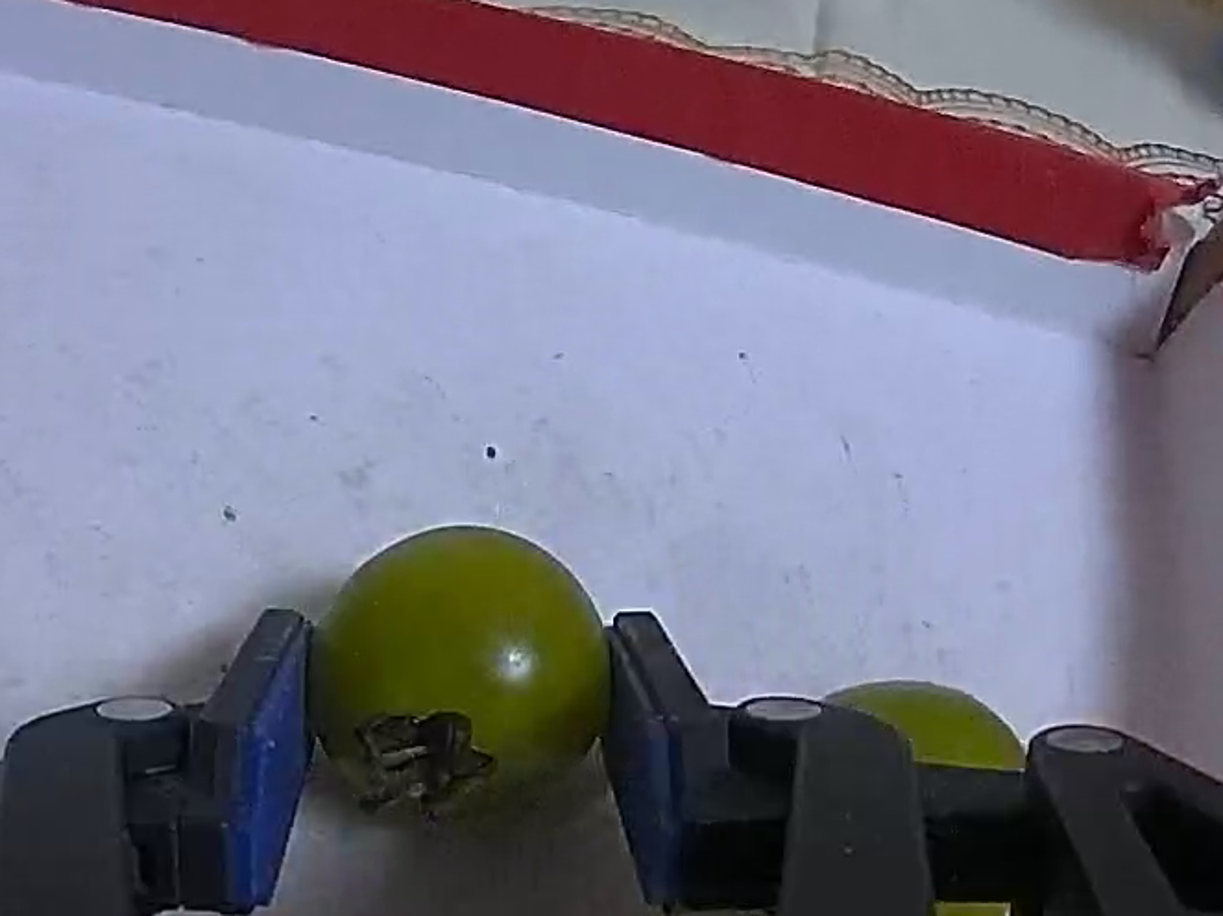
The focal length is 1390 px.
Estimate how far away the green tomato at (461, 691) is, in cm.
13.2
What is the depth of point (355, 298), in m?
0.228
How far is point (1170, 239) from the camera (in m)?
0.220
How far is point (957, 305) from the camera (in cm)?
23.6
